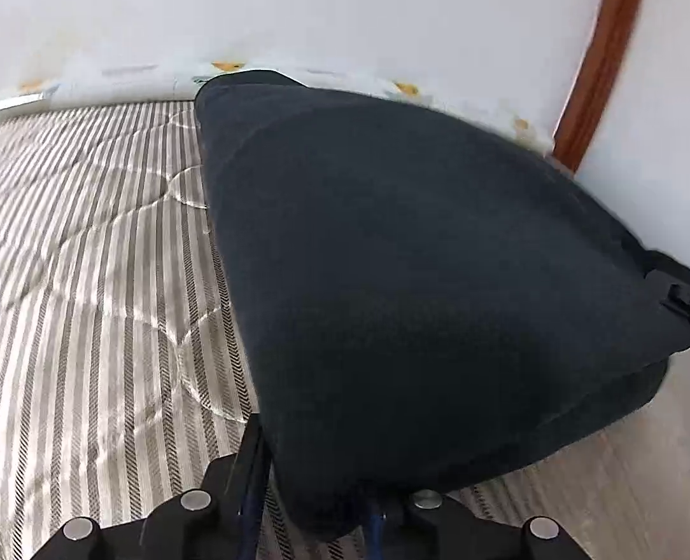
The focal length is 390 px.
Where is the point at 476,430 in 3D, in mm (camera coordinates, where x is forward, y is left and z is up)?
(96, -36, -39)

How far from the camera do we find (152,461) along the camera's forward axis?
0.115m

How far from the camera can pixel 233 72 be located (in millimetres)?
405

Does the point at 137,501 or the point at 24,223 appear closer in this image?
the point at 137,501

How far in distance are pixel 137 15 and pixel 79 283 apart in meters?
0.380

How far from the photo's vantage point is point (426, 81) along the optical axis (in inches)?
21.75

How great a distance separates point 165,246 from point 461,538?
0.655 feet

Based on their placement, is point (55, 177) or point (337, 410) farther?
point (55, 177)

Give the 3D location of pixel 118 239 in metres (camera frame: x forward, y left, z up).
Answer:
(0.196, 0.128, 0.026)

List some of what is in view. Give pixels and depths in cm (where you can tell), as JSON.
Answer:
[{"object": "dark navy garment", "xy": [412, 279]}, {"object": "striped bed cover", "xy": [30, 298], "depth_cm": 15.0}]

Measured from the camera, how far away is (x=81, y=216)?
0.672 ft

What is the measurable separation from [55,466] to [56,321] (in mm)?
73

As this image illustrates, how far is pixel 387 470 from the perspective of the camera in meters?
0.086

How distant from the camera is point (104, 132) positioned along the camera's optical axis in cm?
30.2

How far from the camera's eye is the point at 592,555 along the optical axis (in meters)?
0.119

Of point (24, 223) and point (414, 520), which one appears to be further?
point (24, 223)

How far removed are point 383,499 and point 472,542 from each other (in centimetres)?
2.5

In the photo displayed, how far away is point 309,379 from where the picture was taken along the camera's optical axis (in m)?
0.094
